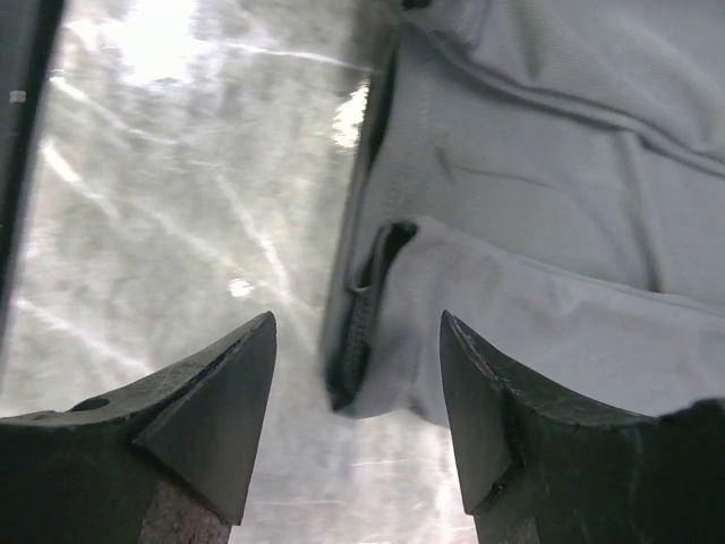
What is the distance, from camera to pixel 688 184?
0.22 m

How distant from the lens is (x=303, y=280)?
0.585 ft

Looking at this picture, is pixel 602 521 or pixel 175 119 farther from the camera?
pixel 175 119

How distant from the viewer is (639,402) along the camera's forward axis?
0.24m

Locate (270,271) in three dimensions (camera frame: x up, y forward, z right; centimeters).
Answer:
(-0.1, 17.4, -3.9)

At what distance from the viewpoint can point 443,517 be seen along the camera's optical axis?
220 mm

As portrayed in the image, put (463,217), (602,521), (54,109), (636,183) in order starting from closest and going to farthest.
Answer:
1. (602,521)
2. (54,109)
3. (463,217)
4. (636,183)

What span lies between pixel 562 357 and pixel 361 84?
0.526ft

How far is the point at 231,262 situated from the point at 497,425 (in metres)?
0.12

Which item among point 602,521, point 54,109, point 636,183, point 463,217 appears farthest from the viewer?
point 636,183

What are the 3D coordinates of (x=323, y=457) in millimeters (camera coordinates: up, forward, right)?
(-82, 195, -21)

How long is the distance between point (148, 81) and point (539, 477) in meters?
0.16

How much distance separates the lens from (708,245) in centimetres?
23.6

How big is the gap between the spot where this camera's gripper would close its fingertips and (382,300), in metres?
0.04

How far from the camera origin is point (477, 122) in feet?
0.61

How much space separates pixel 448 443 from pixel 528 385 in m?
0.14

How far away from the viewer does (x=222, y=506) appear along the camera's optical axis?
0.320ft

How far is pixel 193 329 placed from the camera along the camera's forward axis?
0.17m

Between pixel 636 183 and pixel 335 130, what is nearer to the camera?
pixel 335 130

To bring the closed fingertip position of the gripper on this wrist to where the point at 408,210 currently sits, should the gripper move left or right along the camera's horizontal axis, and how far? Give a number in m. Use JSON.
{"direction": "right", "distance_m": 0.021}

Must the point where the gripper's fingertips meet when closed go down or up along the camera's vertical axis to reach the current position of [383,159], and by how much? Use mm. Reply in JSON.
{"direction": "up", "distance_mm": 63}

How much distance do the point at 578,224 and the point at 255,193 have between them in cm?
14.8

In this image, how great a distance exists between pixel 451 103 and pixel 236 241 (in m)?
0.10

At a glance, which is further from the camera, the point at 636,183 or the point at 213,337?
the point at 636,183

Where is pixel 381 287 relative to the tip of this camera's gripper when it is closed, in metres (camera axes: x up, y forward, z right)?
(0.011, 0.039, 0.009)

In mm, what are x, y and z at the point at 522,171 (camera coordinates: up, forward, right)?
(43, 196, 67)

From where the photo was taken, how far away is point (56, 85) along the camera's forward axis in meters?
0.14
